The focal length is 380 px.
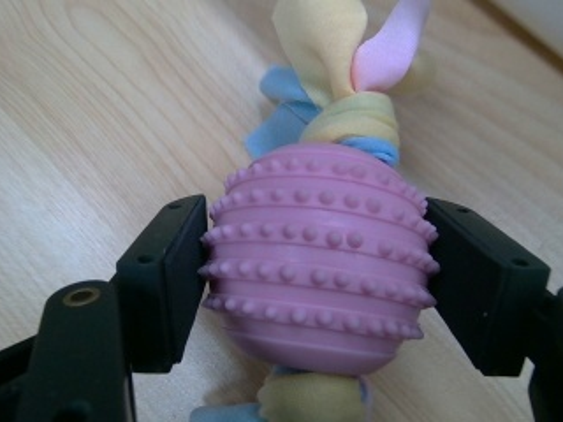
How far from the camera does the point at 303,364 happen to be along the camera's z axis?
71 millimetres

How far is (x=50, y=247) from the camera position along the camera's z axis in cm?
13.2

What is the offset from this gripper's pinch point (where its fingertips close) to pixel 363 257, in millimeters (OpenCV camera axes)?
(6, 2, -42)

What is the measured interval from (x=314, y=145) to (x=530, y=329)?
54 mm

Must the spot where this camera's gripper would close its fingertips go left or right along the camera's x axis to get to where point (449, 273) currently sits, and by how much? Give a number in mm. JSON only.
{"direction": "right", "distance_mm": 27}

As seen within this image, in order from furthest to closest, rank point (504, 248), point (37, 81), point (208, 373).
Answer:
point (37, 81) → point (208, 373) → point (504, 248)

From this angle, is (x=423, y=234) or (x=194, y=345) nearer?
(x=423, y=234)

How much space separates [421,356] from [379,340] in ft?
0.218

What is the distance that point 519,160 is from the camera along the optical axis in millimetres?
141

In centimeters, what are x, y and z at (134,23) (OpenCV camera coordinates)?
(-5.8, -7.4, 15.0)

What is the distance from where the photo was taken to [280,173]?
77 millimetres

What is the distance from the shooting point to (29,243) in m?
0.133

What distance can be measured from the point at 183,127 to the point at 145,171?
21 mm

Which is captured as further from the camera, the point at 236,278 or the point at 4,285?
the point at 4,285

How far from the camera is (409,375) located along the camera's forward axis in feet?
0.413

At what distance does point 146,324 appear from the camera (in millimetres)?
70

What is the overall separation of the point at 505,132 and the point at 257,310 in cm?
12.4

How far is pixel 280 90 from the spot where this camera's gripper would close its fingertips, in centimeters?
5.0

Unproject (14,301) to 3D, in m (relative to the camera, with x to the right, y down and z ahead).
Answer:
(-0.090, 0.031, 0.129)

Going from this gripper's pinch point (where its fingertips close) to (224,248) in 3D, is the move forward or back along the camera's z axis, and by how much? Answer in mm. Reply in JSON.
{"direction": "back", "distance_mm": 33}

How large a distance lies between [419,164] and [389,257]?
0.079 metres

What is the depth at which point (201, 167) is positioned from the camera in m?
0.139

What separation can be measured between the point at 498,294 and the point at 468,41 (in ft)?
0.396

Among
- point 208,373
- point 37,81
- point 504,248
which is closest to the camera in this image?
point 504,248

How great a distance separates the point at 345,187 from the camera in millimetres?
74

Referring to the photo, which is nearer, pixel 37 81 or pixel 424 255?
pixel 424 255

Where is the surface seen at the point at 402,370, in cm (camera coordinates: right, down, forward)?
(4.0, 5.3, 12.6)
